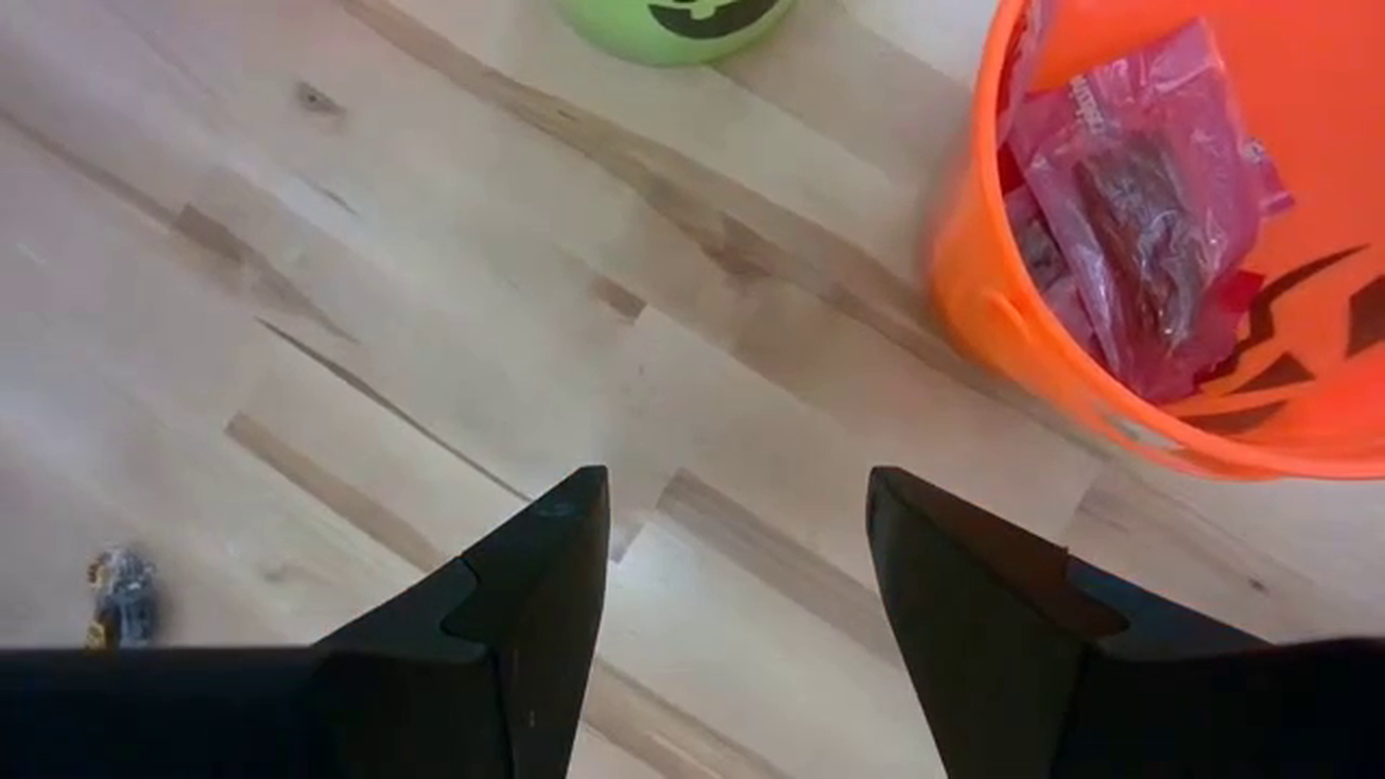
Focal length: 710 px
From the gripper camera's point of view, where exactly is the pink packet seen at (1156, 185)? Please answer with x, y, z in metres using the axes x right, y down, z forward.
(0.149, -0.065, 0.222)
